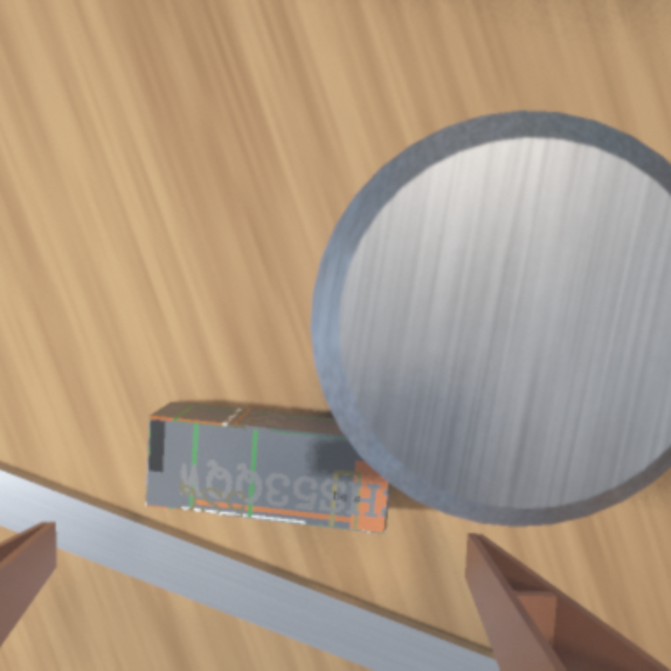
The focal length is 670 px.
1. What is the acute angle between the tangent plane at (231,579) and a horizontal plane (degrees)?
About 0 deg
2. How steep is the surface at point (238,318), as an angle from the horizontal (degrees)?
About 0 deg
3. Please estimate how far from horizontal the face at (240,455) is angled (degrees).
About 0 deg
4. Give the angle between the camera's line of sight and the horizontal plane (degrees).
About 82 deg
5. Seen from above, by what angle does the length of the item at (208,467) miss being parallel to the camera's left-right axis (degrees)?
About 5 deg
